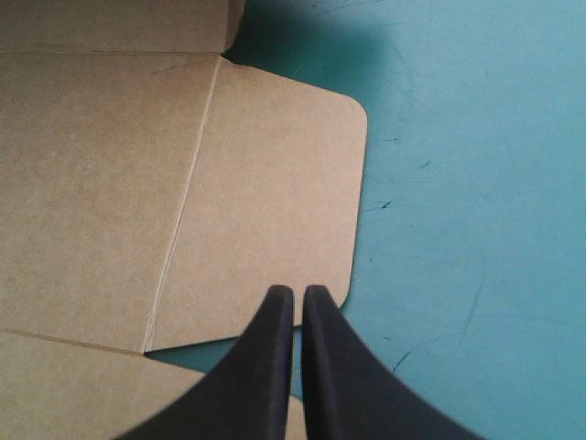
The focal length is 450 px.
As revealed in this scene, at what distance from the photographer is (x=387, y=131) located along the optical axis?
0.257m

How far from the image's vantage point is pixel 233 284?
22.2 centimetres

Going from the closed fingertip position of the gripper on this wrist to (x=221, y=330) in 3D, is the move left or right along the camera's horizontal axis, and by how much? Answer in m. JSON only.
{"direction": "left", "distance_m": 0.035}

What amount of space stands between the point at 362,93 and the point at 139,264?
159 mm

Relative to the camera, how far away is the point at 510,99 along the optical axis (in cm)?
25.5

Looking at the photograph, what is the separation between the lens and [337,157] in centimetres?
24.7

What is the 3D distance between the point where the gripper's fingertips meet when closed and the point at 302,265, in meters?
0.102

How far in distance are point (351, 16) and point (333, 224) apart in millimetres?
151

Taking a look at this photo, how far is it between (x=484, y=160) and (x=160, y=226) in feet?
0.570

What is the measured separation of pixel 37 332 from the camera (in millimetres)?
220

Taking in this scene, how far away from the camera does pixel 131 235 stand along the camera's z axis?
23.5cm

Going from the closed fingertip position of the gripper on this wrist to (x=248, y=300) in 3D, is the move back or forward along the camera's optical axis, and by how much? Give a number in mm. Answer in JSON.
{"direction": "forward", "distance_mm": 96}

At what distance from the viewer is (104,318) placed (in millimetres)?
219

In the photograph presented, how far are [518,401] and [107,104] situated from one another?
263 mm

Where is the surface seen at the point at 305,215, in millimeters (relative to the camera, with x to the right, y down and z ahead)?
(7, 9, 234)

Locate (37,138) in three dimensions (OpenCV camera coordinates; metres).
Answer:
(-0.148, -0.035, 0.267)

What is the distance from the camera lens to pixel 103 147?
0.851ft

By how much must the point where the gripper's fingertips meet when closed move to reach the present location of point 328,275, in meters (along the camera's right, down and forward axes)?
(0.016, 0.006, 0.100)

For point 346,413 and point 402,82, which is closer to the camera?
point 346,413

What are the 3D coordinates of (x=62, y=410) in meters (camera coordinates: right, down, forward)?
(-0.103, 0.095, 0.205)

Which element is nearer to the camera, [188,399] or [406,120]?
[188,399]

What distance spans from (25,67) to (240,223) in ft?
0.598

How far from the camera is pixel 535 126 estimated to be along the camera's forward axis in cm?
24.6

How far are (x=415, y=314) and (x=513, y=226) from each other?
0.066 metres

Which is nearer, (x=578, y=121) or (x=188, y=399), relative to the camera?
(x=188, y=399)
